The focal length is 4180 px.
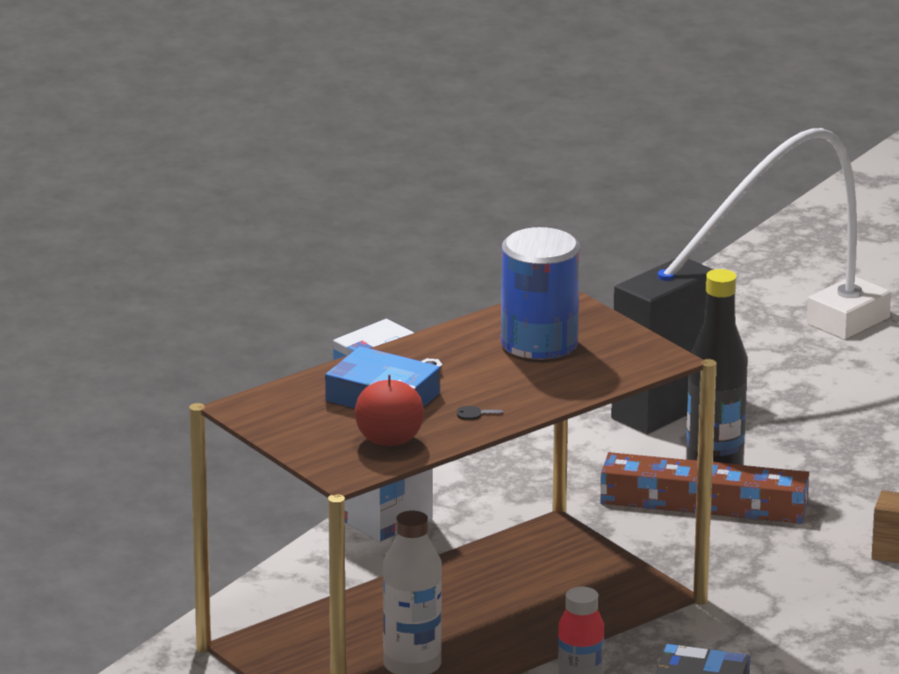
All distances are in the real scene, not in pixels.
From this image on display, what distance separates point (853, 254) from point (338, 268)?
208.0 centimetres

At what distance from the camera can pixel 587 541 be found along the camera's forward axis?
419.5 cm

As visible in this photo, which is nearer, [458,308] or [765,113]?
[458,308]

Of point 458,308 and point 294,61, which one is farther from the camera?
point 294,61

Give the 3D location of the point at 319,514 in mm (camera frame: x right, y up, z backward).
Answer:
(-183, -250, -5876)

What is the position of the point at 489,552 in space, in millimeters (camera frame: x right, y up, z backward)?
(40, -215, -4176)

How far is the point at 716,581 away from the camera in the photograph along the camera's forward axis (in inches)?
162.87

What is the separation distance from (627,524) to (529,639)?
257mm

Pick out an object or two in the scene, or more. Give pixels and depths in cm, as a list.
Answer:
- box (728, 487): 423.8 cm

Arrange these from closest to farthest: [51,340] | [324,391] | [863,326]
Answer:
[324,391] → [863,326] → [51,340]

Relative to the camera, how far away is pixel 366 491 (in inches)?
148.24

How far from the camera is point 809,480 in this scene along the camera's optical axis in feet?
14.00

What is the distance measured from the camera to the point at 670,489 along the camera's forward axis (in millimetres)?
4252

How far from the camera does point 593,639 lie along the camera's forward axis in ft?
12.80

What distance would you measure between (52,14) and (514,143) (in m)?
0.99

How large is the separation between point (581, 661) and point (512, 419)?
237 mm

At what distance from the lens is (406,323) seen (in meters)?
6.41

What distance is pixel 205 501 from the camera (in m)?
3.94
